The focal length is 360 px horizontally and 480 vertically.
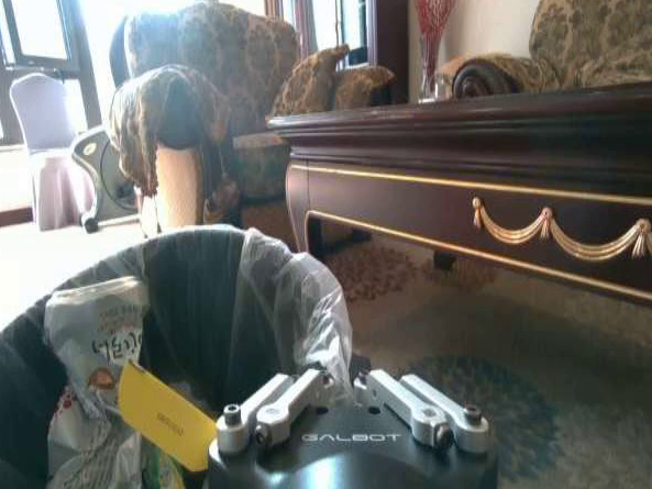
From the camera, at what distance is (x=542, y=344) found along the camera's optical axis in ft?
3.323

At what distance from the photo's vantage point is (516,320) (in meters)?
1.136

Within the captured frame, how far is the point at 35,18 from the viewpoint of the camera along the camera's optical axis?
2.981 m

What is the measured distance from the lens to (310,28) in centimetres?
370.9

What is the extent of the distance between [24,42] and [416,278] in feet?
11.477

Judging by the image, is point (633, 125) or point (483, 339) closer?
point (633, 125)

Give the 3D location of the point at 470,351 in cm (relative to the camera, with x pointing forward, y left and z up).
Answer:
(101.4, -40.7, -22.7)

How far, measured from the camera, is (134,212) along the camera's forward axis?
2.744 metres

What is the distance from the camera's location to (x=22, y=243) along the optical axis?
7.692 feet

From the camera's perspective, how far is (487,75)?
173.8 centimetres

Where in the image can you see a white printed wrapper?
(94, 354)

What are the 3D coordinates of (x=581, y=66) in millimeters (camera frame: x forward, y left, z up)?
(1905, -1349, 707)

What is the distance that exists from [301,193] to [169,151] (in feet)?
1.936

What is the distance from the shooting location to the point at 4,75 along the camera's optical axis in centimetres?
291.7

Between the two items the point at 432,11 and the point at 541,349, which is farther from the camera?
the point at 432,11

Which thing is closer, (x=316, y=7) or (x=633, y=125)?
(x=633, y=125)

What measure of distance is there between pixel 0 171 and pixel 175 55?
2.230 metres

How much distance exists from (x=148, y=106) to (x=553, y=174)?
1.146 meters

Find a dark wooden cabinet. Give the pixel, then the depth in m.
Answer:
(494,167), 0.593 m
